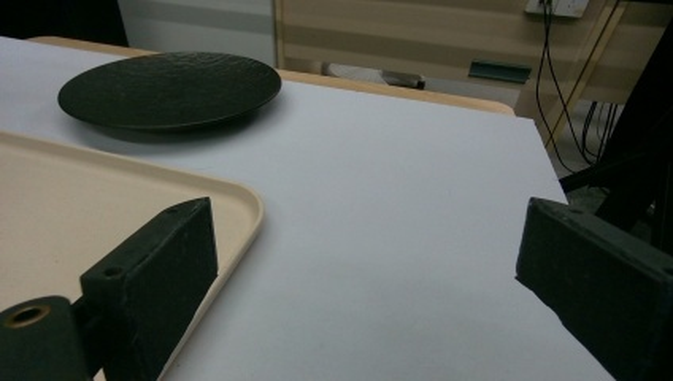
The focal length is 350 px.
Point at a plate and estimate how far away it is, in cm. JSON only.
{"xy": [183, 91], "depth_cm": 37.4}
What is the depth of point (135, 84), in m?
0.367
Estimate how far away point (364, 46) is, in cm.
137.8
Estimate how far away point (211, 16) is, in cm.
145.8
